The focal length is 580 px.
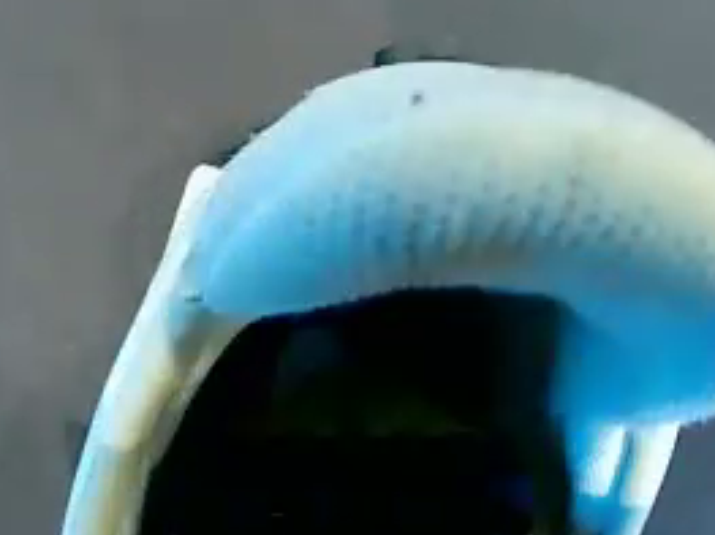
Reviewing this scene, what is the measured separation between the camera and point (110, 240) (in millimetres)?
136

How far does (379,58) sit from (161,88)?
0.191ft

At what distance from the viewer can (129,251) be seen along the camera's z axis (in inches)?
5.38

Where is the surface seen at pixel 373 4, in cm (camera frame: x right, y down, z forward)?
(0.5, -7.1, 14.4)

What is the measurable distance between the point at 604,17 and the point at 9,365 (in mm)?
202

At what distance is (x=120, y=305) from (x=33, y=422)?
0.043 m

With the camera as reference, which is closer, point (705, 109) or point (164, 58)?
point (164, 58)

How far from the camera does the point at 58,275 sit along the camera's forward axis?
0.134m

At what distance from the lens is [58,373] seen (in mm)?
134

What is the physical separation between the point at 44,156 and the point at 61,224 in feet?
0.061

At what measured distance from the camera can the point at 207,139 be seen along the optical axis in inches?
5.47

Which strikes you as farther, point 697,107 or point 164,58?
point 697,107

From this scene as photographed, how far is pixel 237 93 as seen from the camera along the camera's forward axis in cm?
14.0

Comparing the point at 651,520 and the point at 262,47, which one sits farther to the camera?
the point at 651,520

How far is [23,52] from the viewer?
0.130m

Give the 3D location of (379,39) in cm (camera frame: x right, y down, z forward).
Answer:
(0.6, -6.1, 14.5)

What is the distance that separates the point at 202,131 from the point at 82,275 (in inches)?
1.92

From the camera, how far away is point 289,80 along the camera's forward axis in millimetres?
142

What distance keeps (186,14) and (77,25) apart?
31 millimetres

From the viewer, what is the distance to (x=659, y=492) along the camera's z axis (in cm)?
16.3

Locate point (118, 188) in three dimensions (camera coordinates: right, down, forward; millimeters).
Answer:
(-61, -18, 136)
